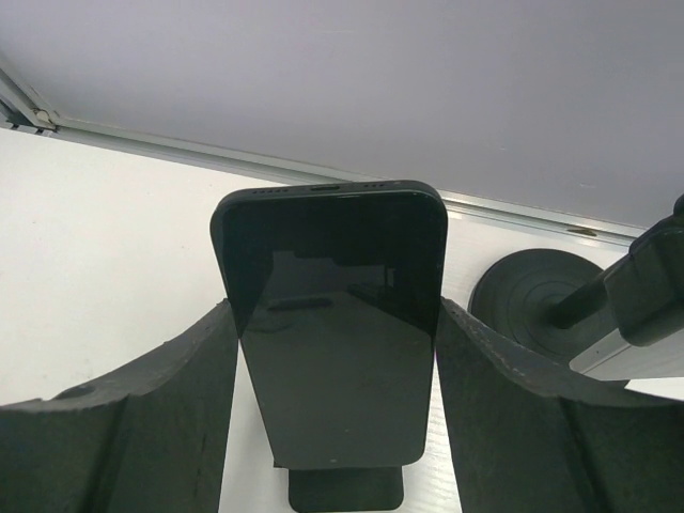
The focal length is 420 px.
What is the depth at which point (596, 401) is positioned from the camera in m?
0.062

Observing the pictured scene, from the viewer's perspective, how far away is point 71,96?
425mm

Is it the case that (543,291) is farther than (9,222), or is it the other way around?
(9,222)

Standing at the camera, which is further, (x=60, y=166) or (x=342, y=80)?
(x=60, y=166)

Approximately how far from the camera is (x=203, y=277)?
323 mm

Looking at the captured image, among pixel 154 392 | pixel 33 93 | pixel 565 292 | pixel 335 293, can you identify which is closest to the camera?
pixel 154 392

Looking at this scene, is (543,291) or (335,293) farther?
(543,291)

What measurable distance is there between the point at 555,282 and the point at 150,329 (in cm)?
29.2

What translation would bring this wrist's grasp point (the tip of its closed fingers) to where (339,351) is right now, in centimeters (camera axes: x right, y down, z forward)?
(0.0, 1.6, 0.6)

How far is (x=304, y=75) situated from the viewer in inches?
12.60

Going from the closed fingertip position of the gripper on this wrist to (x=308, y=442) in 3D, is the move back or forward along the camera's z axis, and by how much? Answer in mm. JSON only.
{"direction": "forward", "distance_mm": 38}

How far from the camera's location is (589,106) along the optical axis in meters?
0.275

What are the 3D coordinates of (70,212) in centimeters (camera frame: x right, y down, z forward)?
(-23.7, -4.3, 35.8)

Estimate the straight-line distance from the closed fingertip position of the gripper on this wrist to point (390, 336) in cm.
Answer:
2.1

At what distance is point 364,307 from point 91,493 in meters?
0.095

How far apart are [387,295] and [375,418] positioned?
0.220 ft

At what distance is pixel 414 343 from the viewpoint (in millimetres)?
153

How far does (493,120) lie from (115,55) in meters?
0.320

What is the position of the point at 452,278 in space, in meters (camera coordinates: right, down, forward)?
(0.081, 0.012, 0.310)

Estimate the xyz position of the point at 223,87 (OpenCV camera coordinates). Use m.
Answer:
(-0.102, -0.150, 0.355)

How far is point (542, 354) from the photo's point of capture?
269 mm

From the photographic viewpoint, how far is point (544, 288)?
285 mm

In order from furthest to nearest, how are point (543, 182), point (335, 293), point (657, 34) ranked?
point (543, 182) → point (657, 34) → point (335, 293)

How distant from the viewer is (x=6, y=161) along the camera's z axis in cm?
38.7

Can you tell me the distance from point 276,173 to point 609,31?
284 millimetres

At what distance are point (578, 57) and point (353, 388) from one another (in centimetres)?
23.6

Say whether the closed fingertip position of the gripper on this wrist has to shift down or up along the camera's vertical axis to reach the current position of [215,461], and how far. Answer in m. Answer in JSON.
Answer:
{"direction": "down", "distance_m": 0.037}
